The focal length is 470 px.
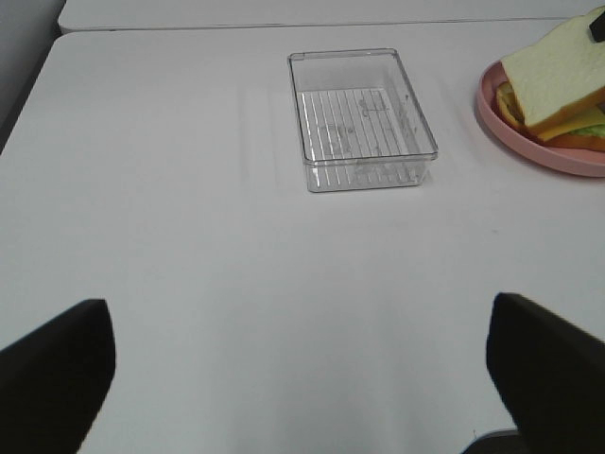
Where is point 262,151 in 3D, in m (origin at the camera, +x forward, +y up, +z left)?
(0.523, 0.061, 0.043)

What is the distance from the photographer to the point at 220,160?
1.683 feet

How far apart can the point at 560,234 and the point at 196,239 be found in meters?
0.35

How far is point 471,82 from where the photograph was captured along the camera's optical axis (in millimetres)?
616

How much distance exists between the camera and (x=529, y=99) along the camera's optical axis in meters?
0.52

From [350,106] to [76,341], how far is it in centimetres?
51.4

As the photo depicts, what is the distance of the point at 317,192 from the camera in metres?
0.48

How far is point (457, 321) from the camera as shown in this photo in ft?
1.29

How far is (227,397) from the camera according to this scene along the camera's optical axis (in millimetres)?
349

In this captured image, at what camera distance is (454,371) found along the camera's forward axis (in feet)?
1.20

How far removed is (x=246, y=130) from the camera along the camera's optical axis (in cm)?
54.6

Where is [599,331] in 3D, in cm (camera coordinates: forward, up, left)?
(39.0, -10.4, -24.8)

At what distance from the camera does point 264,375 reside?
361mm

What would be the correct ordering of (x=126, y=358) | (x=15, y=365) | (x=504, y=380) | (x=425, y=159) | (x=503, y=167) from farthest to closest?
(x=503, y=167) > (x=425, y=159) > (x=126, y=358) > (x=504, y=380) > (x=15, y=365)

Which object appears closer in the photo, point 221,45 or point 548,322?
point 548,322

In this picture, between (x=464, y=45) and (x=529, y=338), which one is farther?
(x=464, y=45)

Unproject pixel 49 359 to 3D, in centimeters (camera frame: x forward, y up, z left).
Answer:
(9.2, -3.0, 4.9)

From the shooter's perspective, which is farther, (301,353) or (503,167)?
(503,167)

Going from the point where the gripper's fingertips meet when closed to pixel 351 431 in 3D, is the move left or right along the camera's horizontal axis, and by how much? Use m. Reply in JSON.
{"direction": "right", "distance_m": 0.036}

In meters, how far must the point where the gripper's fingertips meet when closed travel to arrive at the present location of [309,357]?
0.26

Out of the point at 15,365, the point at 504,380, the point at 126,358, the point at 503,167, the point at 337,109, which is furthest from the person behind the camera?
the point at 337,109

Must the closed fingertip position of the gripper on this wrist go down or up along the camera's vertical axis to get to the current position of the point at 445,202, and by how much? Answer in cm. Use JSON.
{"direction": "up", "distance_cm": 3.5}

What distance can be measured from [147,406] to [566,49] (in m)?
0.53

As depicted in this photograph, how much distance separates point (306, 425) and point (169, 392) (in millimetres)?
105

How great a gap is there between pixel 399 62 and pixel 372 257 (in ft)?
0.83

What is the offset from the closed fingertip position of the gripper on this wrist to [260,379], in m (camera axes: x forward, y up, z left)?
(0.238, -0.101, 0.031)

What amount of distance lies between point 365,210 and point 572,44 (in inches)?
11.24
